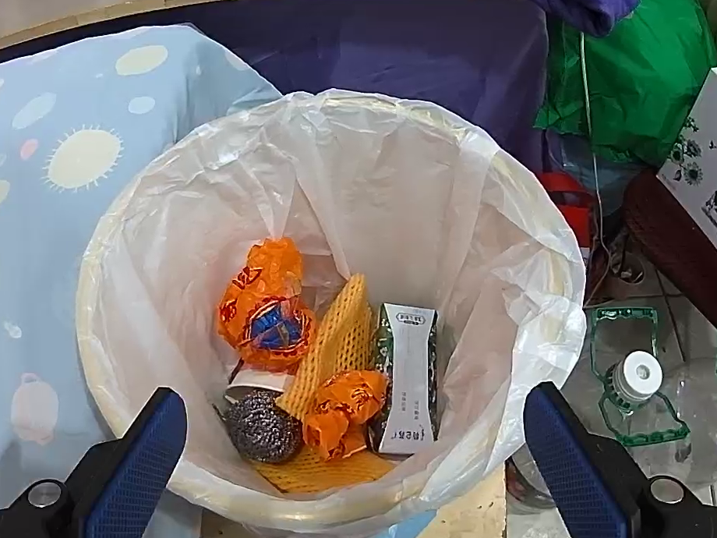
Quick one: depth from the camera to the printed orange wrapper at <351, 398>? 31.1 centimeters
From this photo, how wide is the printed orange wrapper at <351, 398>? 3.8 centimeters
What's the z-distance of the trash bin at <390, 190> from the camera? 33.4 centimeters
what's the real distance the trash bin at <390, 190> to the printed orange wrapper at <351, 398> 14.4 centimeters
